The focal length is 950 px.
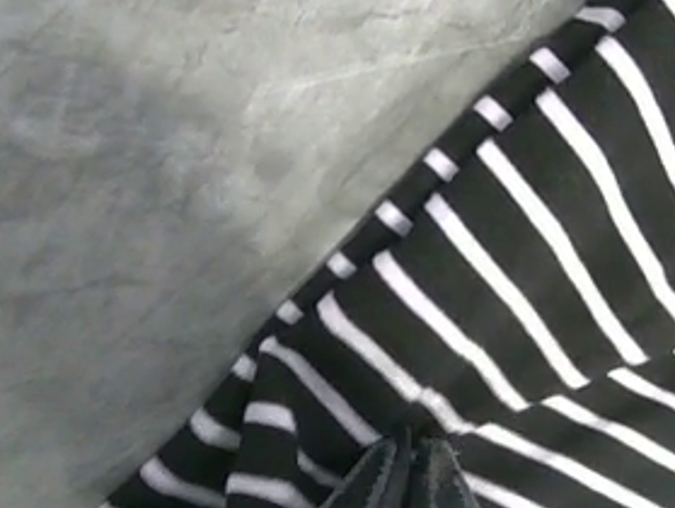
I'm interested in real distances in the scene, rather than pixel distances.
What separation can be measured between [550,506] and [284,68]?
0.093 meters

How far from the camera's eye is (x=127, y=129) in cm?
10.8

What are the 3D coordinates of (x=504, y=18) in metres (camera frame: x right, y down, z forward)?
(0.022, -0.030, 0.125)

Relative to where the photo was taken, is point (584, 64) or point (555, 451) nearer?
point (584, 64)

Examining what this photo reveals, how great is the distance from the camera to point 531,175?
0.431 ft

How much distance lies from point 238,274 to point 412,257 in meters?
0.024

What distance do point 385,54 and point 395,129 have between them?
10 mm

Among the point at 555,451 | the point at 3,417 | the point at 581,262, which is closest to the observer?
the point at 3,417

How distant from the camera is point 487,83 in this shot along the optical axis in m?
0.128

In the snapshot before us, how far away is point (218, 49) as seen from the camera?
0.356ft

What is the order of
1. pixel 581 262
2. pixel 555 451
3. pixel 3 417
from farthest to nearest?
pixel 555 451, pixel 581 262, pixel 3 417

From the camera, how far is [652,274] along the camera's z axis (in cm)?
14.6

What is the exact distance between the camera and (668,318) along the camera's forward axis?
0.153 m

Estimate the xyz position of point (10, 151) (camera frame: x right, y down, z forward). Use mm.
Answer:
(-33, -10, 103)

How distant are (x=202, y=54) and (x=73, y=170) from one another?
0.019 m

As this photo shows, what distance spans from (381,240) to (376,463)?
3.1 centimetres

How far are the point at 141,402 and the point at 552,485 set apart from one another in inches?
2.97

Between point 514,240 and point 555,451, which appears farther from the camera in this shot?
point 555,451

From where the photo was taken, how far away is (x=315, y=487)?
13.5 centimetres

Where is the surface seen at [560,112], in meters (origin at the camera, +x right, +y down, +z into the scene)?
(0.031, -0.019, 0.130)

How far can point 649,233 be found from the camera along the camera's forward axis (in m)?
0.142

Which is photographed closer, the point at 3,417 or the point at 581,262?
the point at 3,417

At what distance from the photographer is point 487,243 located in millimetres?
133
